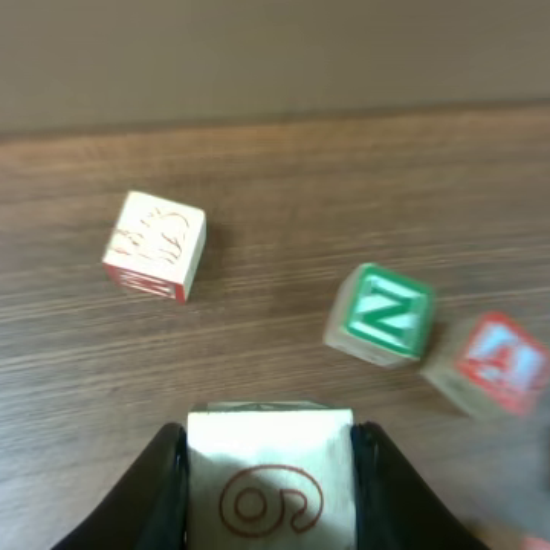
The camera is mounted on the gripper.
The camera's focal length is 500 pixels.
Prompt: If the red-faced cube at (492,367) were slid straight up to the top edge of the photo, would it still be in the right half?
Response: Yes

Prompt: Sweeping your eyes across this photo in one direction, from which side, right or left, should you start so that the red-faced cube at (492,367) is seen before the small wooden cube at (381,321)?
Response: Right

